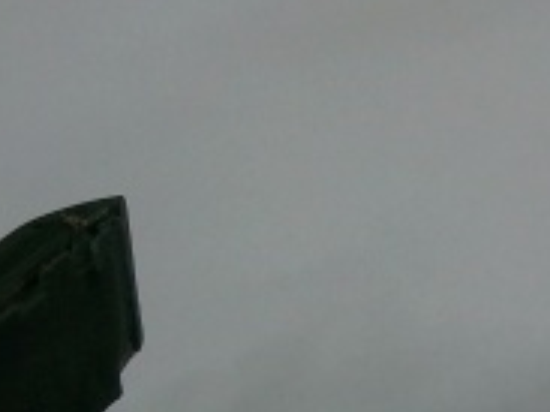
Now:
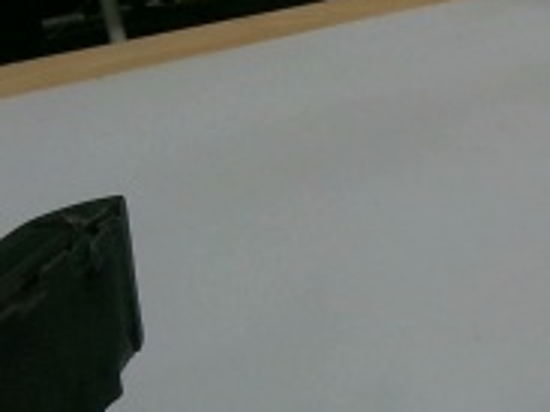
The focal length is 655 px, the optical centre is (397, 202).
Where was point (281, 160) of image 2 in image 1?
[338, 21]
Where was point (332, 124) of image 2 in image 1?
out of view
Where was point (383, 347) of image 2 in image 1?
[452, 220]
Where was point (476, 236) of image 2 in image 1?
out of view
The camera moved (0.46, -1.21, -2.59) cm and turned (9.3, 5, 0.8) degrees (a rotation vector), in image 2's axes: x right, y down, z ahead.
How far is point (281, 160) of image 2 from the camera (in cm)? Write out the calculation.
Match in image 1: (338, 21)
Lens distortion: small
With the camera's turn undone = (338, 21) rotated by (-9.3, -5, -0.8) degrees = (281, 131)
Disparity in y = 131 - 160 = -29 px
Pixels from centre = 131 - 202 = -71 px
Depth = (focal length * move down - pixels from centre * move ahead) / disparity = (655 * (-1.21) - (-71) * (-2.59)) / (-29) = (-792.55 - 183.89) / (-29) = -976.44 / (-29) = 33.7 cm
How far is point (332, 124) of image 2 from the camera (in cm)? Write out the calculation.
Match in image 1: out of view, so can't triangulate
Depth by eye ~ 36.0 cm
